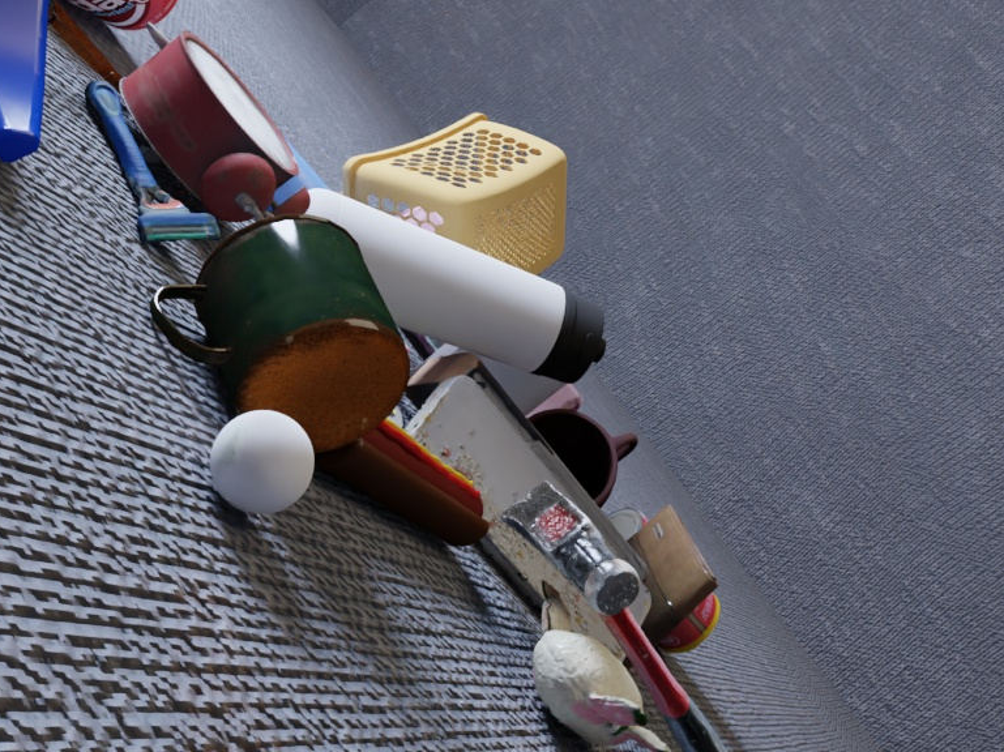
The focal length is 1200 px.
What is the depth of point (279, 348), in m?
0.51
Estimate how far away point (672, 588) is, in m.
1.00
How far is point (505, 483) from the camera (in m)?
0.77
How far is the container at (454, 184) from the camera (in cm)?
97.8
